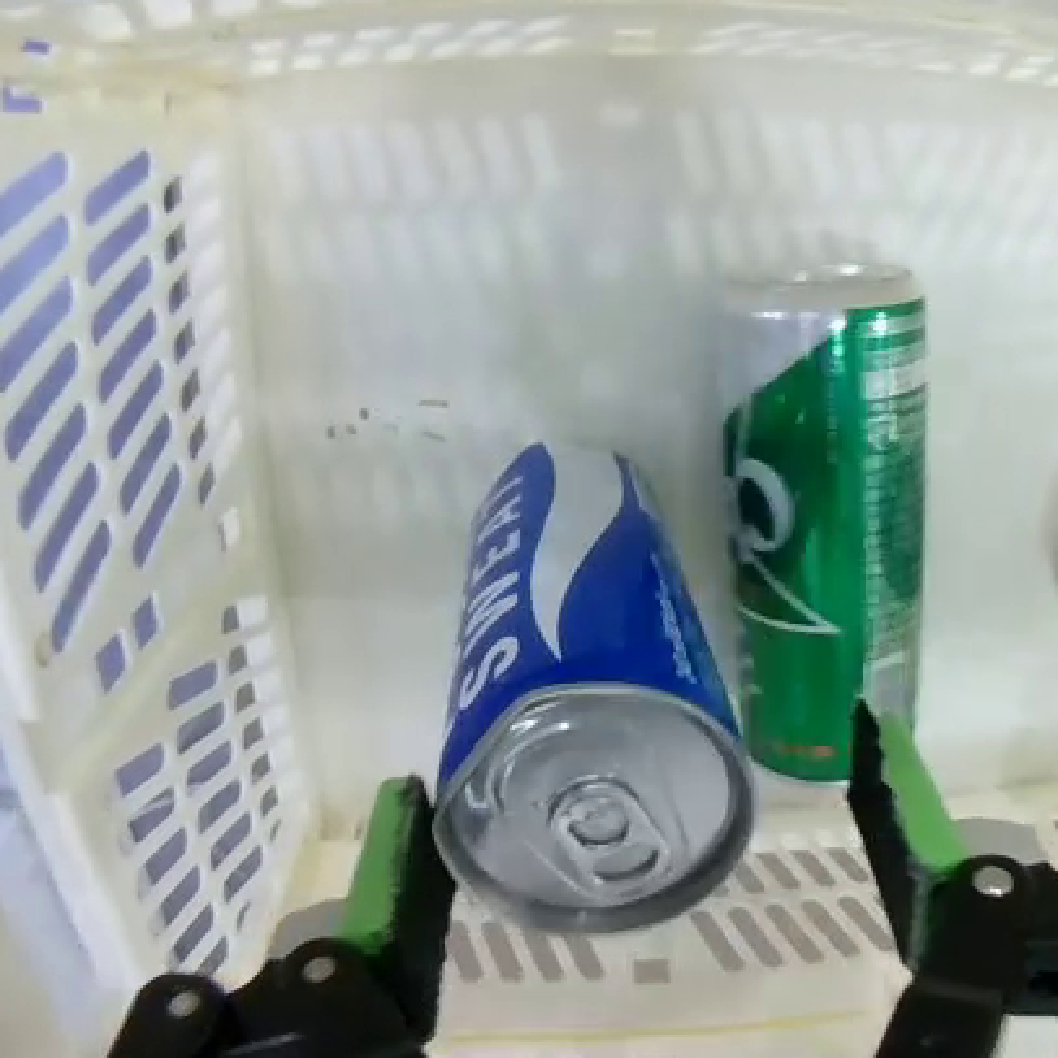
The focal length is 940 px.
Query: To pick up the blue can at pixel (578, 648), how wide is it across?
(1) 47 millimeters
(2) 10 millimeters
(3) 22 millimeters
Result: 1
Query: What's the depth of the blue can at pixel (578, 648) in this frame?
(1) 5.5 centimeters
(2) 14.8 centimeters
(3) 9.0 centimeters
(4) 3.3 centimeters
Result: 2
